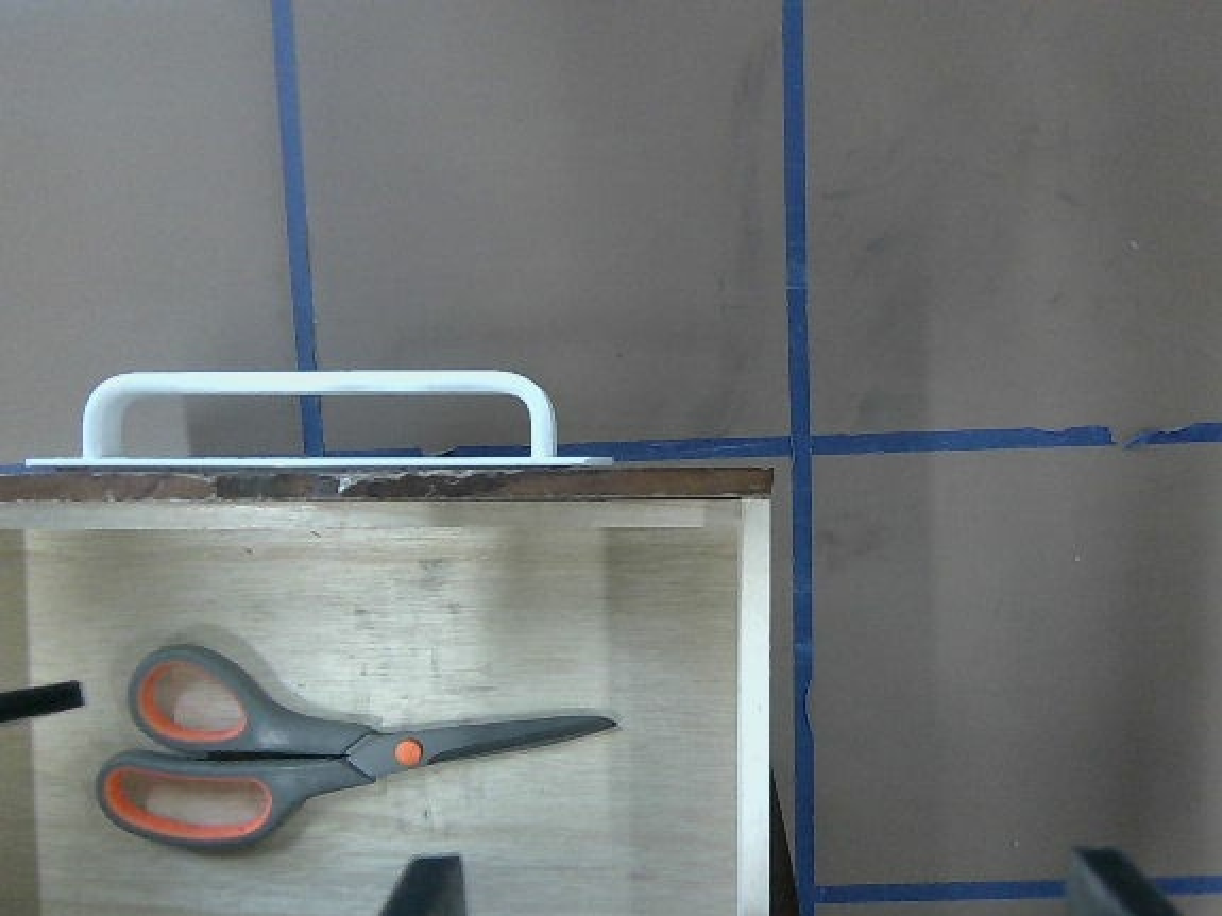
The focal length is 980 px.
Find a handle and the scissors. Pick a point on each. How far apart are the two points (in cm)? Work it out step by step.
Handle: at (177, 674), depth ≈ 38.4 cm
Scissors: at (262, 764), depth ≈ 38.2 cm
Difference across the image ≈ 4.9 cm
Depth difference = 38.4 − 38.2 = 0.2 cm
Distance = √(difference across the image² + depth difference²) = √(4.9² + 0.2²) = 4.9 cm
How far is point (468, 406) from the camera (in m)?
0.494
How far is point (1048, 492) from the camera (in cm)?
49.4
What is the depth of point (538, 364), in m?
0.490
